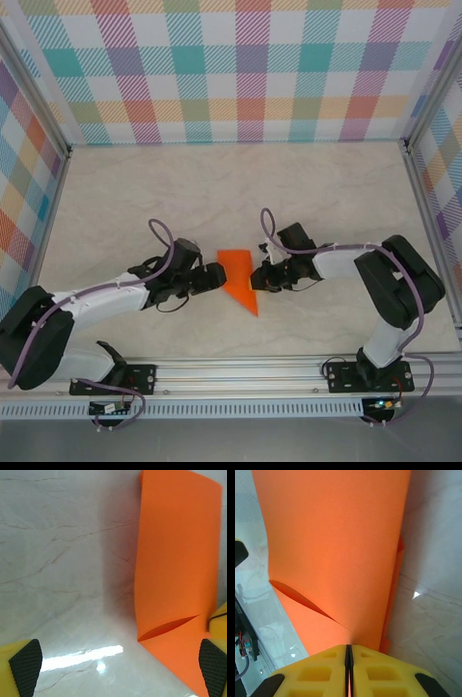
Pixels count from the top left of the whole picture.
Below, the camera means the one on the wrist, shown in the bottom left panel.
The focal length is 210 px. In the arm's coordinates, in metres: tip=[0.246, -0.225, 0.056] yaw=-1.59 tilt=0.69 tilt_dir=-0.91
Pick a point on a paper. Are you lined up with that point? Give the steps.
Paper: pixel (179, 550)
Going straight down, the gripper lands at: (84, 626)
Error right in the picture ≈ 0.072 m
Error up in the picture ≈ 0.047 m
Picture right, in the arm's axes = (cos(yaw), sin(yaw)) = (cos(-1.59), sin(-1.59)) = (-0.019, -1.000)
Picture up, in the arm's axes = (-sin(yaw), cos(yaw)) = (1.000, -0.019)
Move = error right · picture right + error up · picture up = 0.072 · (-0.019, -1.000) + 0.047 · (1.000, -0.019) = (0.046, -0.073) m
New position = tip + move = (0.246, -0.225) + (0.046, -0.073) = (0.292, -0.298) m
Length of the move = √(0.046² + (-0.073)²) = 0.086 m
Lined up (within 0.02 m)? 0.086 ≥ 0.02, so no
